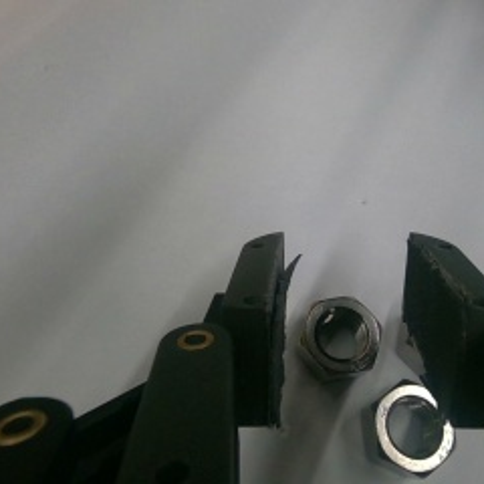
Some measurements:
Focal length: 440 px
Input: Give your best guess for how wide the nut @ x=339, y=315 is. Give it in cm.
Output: about 2.1 centimeters
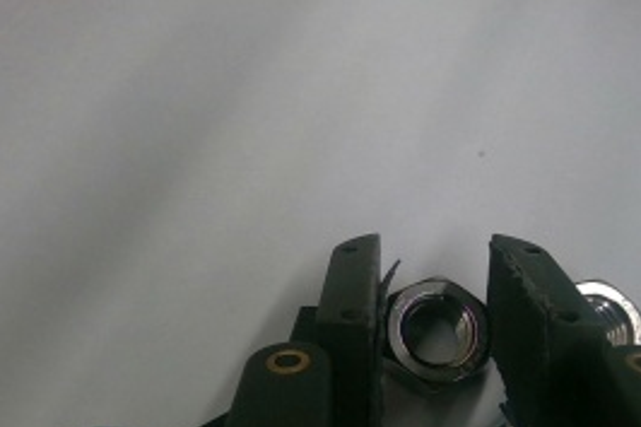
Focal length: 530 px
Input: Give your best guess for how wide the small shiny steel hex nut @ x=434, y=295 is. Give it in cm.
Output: about 1.8 centimeters
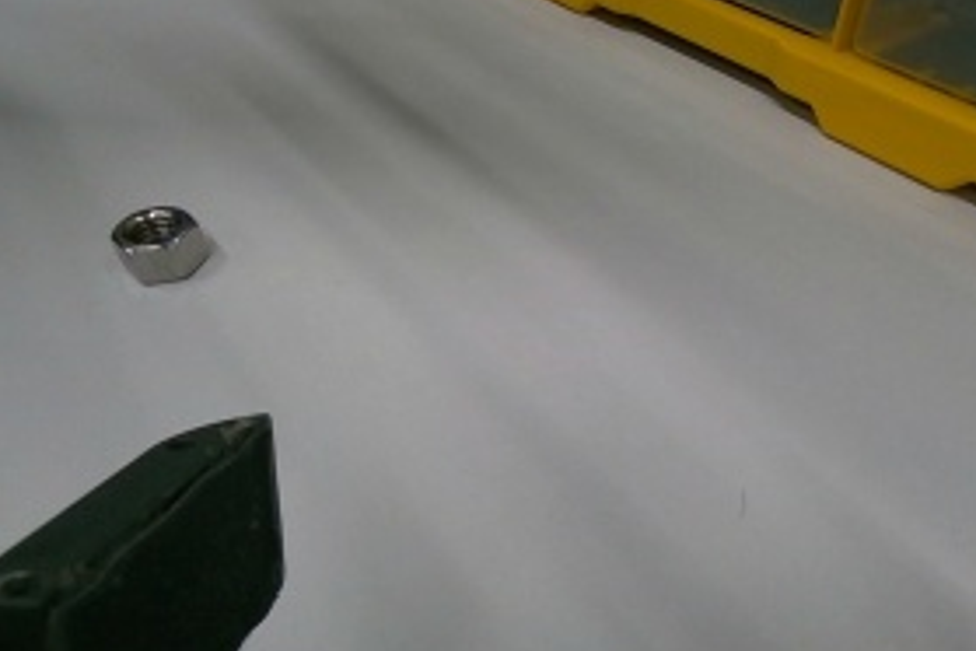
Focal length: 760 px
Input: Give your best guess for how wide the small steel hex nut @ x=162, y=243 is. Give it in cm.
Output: about 2.3 centimeters
